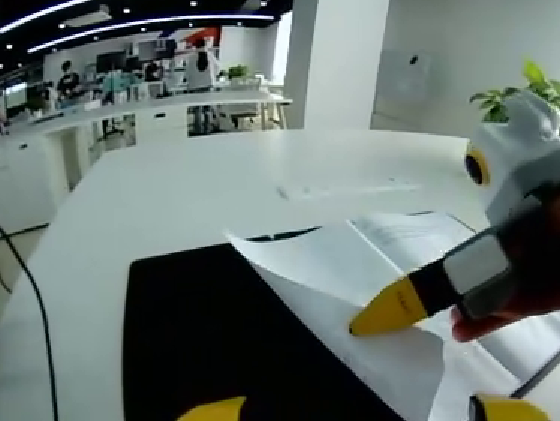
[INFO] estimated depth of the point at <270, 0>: 5882 mm
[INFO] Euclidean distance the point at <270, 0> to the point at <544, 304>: 7431 mm
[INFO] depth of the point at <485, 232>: 138 mm
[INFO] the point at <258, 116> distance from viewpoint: 3956 mm
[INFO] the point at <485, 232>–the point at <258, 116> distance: 4030 mm
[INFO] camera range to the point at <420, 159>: 827 mm
